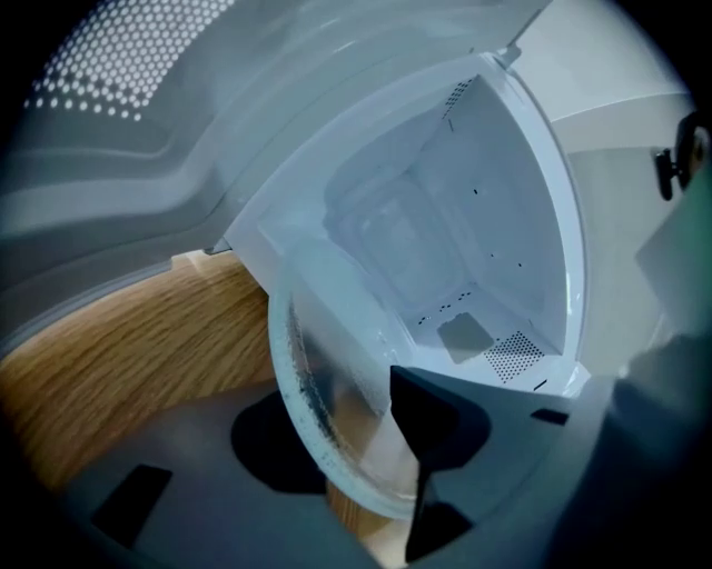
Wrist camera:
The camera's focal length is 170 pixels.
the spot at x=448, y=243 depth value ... 30.2 centimeters
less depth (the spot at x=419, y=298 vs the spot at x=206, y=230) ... the spot at x=206, y=230
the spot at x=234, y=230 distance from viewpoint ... 8.7 centimeters
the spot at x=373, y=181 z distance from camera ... 25.2 centimeters
